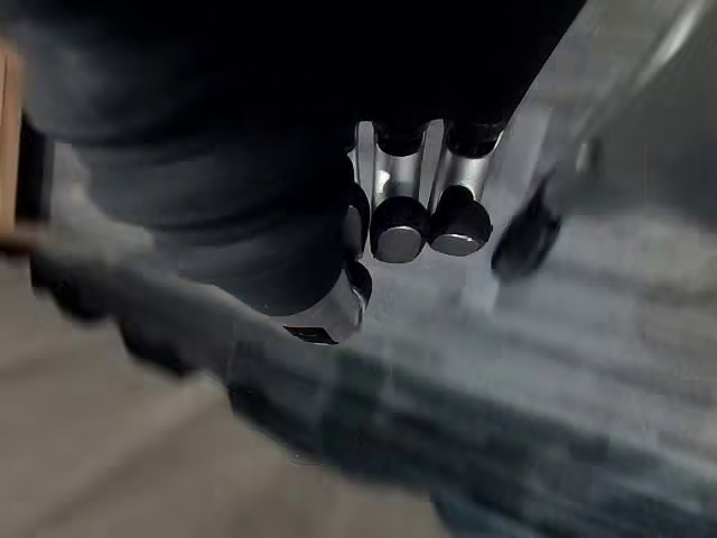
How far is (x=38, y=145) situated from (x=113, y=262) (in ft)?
1.320

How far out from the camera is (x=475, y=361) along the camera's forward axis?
0.557m

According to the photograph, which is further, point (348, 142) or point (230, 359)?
point (230, 359)

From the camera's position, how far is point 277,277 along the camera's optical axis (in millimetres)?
65

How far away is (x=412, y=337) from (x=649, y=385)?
338mm

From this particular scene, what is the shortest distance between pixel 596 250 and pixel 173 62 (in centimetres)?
58.8

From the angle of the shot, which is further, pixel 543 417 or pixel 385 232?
pixel 543 417

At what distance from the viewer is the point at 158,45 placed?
3.4 centimetres

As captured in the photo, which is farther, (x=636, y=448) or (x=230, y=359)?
(x=230, y=359)

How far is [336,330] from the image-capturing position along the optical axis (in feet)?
0.301

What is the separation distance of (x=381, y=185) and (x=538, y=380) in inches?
20.69

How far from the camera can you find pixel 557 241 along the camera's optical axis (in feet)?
1.658

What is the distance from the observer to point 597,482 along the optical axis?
0.507 meters

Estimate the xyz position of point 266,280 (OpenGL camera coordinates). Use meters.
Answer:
(-0.016, 0.000, -0.064)

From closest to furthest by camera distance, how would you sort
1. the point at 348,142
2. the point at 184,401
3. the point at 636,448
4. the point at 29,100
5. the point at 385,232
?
the point at 29,100, the point at 348,142, the point at 385,232, the point at 184,401, the point at 636,448

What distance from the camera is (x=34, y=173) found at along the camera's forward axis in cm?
90.9

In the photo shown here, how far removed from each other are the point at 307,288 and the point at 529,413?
0.583 metres

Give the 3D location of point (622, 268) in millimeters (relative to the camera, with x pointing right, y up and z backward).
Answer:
(385, 19, -481)

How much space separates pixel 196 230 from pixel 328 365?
623mm

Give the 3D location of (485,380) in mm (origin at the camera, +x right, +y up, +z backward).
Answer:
(220, -161, -554)

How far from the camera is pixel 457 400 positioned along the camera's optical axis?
57.1cm

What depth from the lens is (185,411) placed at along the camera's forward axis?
396 mm

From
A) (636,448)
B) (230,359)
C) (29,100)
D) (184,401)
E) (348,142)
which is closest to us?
(29,100)
